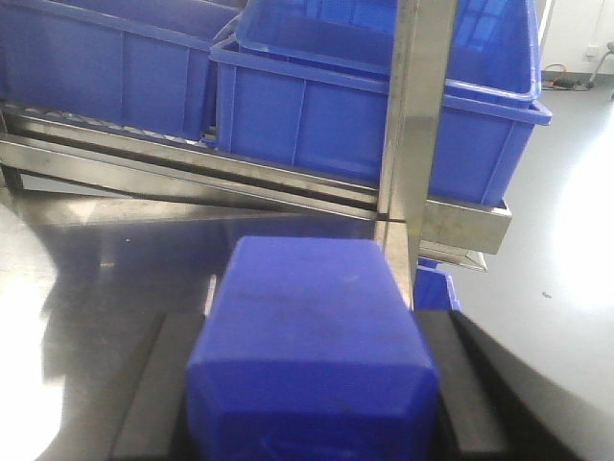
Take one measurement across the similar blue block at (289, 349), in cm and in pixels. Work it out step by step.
Actual span: about 3.8 cm
Opposite edges: (195, 349), (426, 349)
Apparent span = 426 - 195 = 231 px
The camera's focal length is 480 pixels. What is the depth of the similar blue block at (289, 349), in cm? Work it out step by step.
Distance from the camera = focal length * actual span / apparent span = 480 * 3.8 / 231 = 7.9 cm
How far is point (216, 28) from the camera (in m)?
0.85
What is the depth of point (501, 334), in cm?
151.2
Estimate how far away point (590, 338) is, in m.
1.48
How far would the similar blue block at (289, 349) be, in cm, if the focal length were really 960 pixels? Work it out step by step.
Distance from the camera = focal length * actual span / apparent span = 960 * 3.8 / 231 = 15.8 cm
